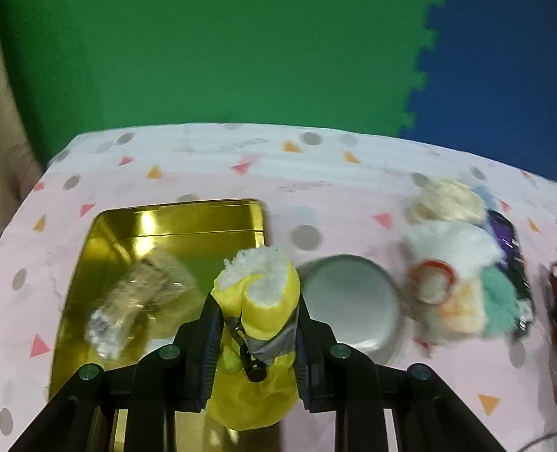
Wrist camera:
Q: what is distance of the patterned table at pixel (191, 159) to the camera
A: It's 36.1 centimeters away.
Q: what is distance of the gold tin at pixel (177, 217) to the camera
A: It's 25.7 centimeters away.
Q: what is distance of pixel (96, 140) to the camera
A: It's 40.6 centimeters away.
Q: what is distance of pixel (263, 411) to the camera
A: It's 10.0 centimeters away.
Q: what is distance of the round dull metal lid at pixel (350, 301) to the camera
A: It's 19.6 centimeters away.
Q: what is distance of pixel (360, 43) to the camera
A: It's 31.3 centimeters away.
